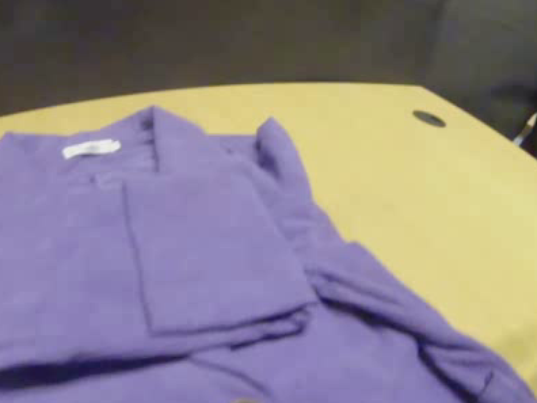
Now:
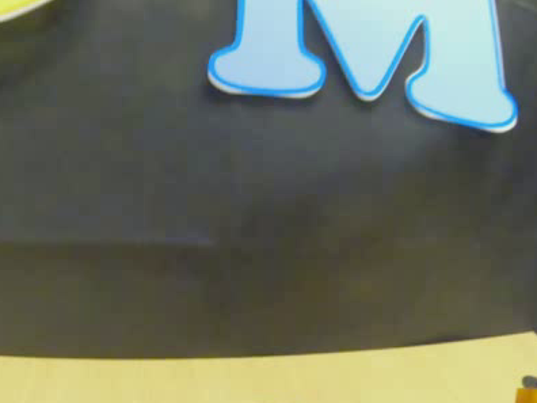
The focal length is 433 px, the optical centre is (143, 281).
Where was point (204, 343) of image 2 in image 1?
[55, 93]
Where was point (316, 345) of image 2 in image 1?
[172, 84]
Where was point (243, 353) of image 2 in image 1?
[98, 98]
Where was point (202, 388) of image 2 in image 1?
[59, 128]
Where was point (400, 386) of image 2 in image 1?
[271, 111]
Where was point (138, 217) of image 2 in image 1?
out of view
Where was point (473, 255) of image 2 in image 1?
out of view
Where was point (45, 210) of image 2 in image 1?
out of view
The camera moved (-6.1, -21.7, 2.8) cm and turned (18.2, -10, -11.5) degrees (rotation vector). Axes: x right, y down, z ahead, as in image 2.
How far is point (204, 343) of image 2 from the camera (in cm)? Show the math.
Same point in image 1: (55, 93)
Lens distortion: too large to triangulate
Depth by eye ≈ 58.8 cm
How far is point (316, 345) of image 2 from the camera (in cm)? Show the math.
Same point in image 1: (172, 84)
Lens distortion: too large to triangulate
Depth by eye ≈ 59.5 cm
